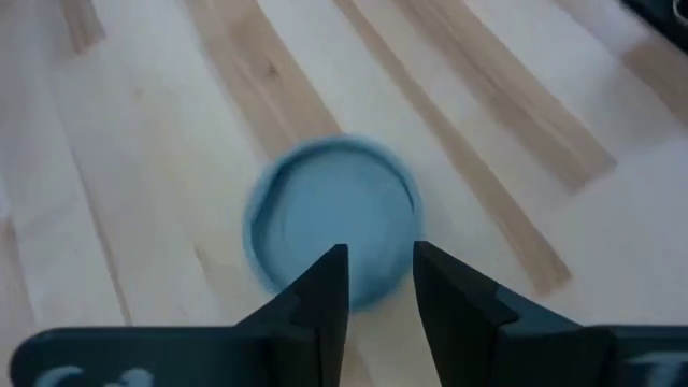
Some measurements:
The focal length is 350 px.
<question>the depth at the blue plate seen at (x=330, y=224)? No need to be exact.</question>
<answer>It's 0.13 metres away.</answer>
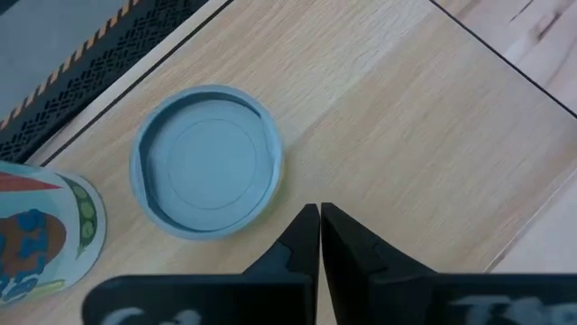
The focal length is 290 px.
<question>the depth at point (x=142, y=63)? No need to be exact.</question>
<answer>It's 0.21 metres away.</answer>
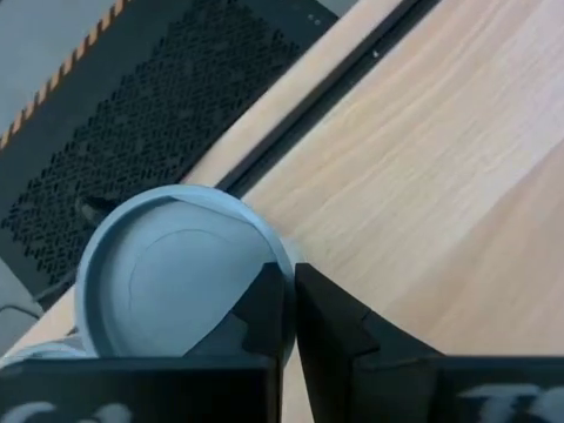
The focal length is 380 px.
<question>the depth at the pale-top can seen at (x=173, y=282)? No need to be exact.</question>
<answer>It's 0.11 metres away.</answer>
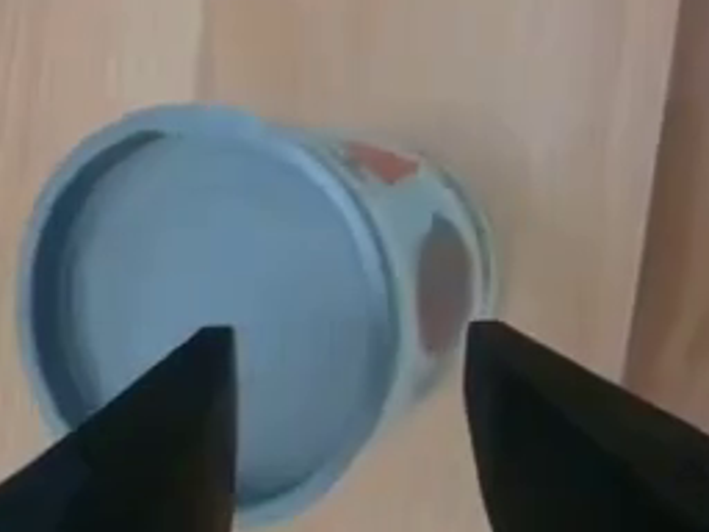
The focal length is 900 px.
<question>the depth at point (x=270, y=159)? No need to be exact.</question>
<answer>It's 0.14 metres away.</answer>
